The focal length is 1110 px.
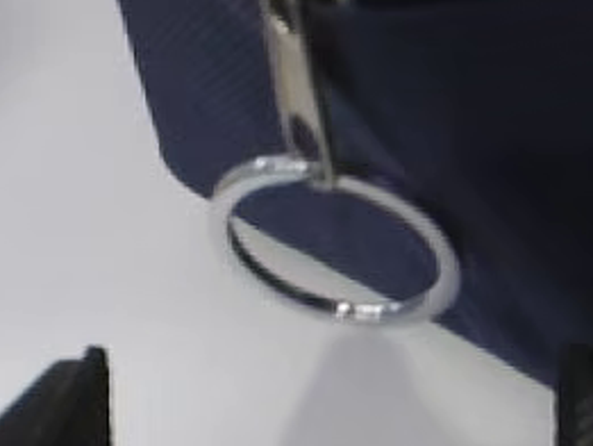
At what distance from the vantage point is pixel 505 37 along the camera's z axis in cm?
10.1

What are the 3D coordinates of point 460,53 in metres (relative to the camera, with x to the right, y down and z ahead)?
(0.015, -0.016, 0.103)

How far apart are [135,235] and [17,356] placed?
0.111ft

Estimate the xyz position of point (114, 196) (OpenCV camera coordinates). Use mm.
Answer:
(-39, -6, 241)

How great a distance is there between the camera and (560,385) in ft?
0.371

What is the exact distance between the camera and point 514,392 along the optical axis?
192 millimetres

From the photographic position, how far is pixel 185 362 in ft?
0.693

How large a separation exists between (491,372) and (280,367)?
0.039 meters

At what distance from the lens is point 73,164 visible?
0.248 m

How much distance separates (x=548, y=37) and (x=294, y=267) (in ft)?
0.389

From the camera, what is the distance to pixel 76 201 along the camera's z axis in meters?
0.242

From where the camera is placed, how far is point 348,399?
0.652 feet

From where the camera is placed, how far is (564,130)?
0.347ft

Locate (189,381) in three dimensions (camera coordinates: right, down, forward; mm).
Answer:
(-20, 29, 208)

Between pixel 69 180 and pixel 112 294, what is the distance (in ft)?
0.111

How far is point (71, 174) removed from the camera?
247mm

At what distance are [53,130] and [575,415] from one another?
172 mm
